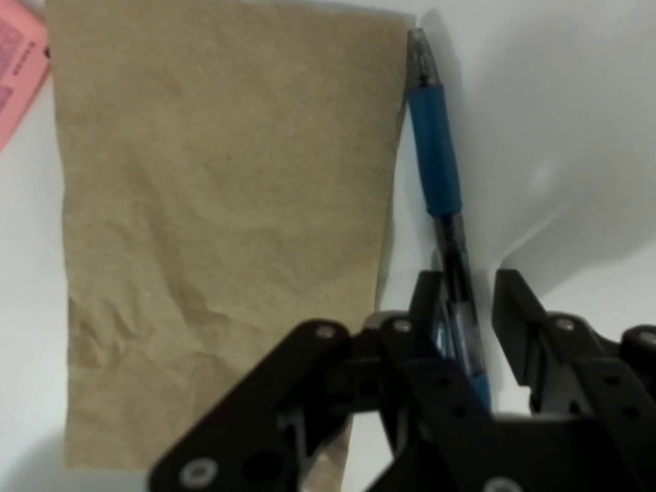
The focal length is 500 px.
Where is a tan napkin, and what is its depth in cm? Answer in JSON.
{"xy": [229, 98], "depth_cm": 14.7}
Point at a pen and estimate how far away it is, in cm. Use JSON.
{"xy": [439, 171], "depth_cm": 15.1}
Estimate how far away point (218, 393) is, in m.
0.164
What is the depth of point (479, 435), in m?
0.081
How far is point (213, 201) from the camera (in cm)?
15.4
